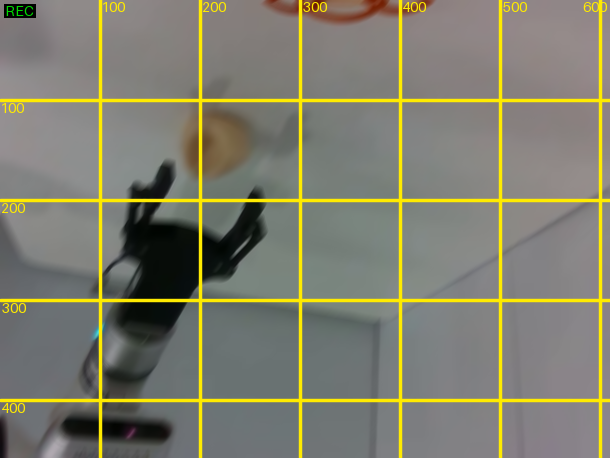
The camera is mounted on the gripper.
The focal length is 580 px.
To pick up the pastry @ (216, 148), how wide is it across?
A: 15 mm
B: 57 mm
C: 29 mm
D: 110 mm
B
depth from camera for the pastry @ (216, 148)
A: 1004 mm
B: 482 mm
B
